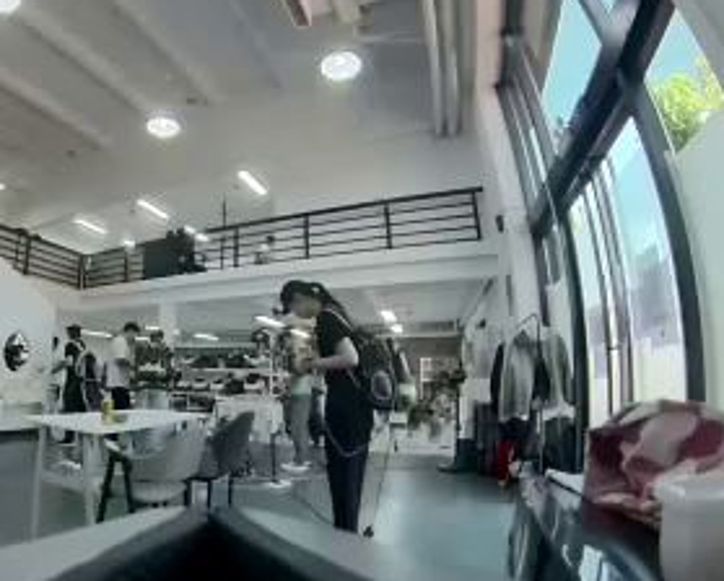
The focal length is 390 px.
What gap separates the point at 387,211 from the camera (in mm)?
6243

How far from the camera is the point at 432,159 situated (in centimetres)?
637.7

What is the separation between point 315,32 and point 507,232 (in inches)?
151.48

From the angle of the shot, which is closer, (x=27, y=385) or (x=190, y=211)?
(x=27, y=385)

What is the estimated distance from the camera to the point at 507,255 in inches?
196.11

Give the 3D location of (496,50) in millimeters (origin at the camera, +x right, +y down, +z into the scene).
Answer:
(1725, -2745, 4493)

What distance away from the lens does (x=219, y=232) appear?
6655mm

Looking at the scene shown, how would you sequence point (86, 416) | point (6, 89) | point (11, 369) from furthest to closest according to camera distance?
point (6, 89) → point (11, 369) → point (86, 416)

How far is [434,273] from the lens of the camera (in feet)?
19.22

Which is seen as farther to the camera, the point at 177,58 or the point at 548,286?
the point at 177,58

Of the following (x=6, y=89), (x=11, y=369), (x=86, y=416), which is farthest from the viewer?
(x=6, y=89)

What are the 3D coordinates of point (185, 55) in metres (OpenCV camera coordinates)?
(-2.541, -3.888, 5.419)

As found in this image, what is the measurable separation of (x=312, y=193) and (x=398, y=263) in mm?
1902

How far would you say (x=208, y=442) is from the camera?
2.06m

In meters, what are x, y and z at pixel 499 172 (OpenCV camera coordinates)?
(1.711, -1.412, 4.977)

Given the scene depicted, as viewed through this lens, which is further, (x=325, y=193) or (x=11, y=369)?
(x=325, y=193)

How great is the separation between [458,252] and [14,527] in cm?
580.3

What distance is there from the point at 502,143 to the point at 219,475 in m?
4.89

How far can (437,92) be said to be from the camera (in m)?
5.51

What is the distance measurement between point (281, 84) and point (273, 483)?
620.2 cm

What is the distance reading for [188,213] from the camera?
6.85 m

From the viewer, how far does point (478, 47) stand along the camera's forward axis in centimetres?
443.2

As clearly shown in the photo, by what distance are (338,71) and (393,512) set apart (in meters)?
5.21
